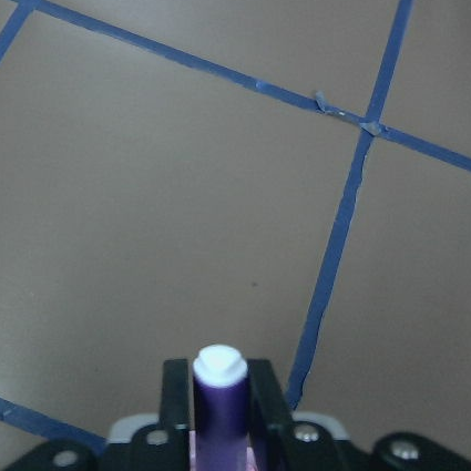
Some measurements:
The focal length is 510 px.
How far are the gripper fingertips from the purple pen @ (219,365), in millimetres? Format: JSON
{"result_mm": 23}
